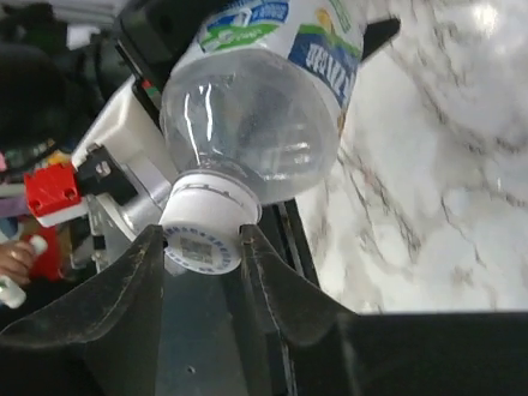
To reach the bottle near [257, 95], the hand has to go right.
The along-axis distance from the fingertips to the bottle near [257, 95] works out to 2 inches.
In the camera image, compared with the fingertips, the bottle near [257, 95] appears higher.
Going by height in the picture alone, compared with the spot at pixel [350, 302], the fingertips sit higher.
